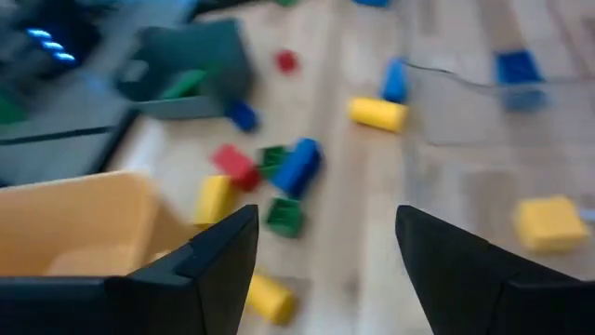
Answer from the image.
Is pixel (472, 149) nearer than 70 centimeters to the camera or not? Yep
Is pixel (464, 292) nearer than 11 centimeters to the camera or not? Yep
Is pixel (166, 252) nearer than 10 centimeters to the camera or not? Nope
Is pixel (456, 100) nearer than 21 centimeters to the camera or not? Nope
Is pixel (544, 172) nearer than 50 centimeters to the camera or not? Yep
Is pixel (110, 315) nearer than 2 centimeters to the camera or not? Nope
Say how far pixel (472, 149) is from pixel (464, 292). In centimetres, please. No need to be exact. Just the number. 28
